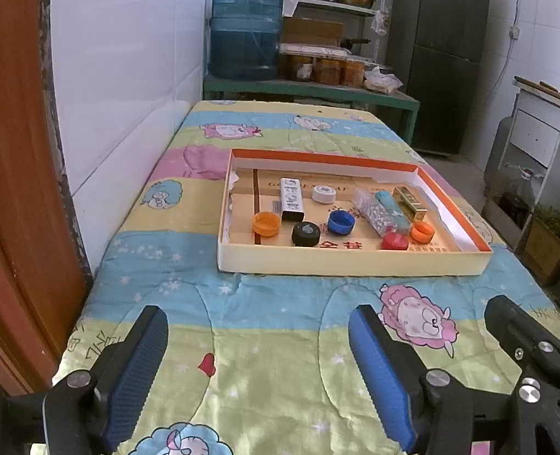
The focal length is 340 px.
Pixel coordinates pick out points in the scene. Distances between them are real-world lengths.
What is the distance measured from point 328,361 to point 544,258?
1.384 meters

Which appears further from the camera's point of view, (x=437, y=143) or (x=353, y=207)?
(x=437, y=143)

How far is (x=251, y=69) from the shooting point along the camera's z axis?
1092mm

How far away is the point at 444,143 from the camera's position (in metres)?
2.217

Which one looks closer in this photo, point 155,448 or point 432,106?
point 155,448

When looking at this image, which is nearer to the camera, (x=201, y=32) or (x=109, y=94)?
(x=109, y=94)

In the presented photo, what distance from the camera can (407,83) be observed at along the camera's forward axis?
1.944 metres

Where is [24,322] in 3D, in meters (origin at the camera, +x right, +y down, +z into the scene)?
(-0.192, 0.073, 0.195)

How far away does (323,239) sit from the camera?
1.193 feet

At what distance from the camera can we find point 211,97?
1.098m

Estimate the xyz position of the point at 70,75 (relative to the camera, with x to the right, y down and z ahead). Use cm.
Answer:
(-16.6, -12.2, 21.3)

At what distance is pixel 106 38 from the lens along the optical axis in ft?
0.874

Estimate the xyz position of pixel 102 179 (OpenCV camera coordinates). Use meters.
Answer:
(-0.178, -0.049, 0.304)

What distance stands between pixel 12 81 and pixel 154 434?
9.37 inches

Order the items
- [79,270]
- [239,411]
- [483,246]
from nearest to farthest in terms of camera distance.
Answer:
[239,411]
[79,270]
[483,246]

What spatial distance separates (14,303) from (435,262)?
0.376 metres

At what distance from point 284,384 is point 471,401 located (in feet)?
0.566

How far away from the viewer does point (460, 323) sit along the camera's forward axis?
27.6 centimetres

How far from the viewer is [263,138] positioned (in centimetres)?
61.6

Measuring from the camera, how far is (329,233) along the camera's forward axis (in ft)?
1.226

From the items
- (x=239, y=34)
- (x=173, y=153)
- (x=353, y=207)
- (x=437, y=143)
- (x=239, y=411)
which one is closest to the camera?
(x=239, y=411)

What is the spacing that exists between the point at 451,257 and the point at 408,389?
283 millimetres

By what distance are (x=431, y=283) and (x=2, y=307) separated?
1.263 ft
